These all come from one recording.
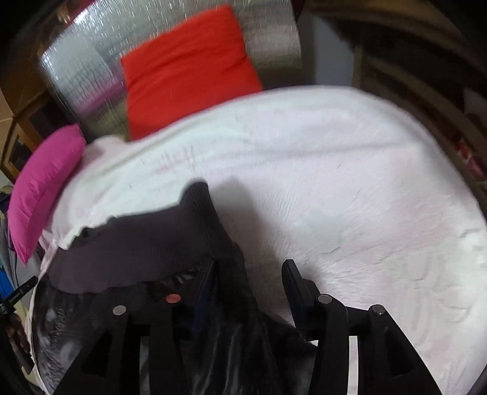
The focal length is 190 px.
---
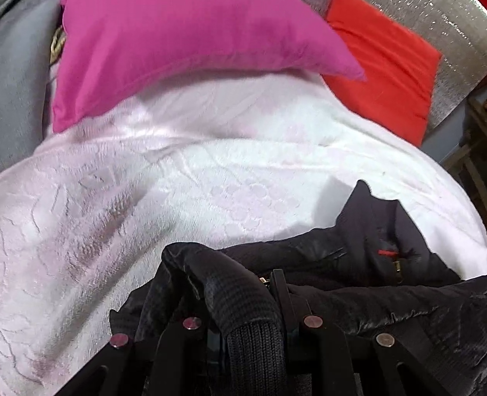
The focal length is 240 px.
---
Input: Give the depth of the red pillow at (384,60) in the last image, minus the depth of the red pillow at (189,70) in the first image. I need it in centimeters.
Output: 10.2 centimetres
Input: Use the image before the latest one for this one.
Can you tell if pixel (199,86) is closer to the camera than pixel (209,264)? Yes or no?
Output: No
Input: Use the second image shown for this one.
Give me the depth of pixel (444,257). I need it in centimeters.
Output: 28.0 centimetres
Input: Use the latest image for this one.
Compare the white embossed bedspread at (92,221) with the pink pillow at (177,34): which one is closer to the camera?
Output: The pink pillow
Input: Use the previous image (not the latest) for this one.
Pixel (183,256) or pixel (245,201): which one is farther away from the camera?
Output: Pixel (245,201)
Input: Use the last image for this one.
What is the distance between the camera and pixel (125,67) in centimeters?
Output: 13.1 centimetres
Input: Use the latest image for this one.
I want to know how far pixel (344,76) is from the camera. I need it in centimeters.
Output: 27.3 centimetres
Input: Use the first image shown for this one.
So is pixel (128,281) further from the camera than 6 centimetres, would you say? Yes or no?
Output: Yes
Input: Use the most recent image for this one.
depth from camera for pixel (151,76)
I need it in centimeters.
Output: 14.8 centimetres
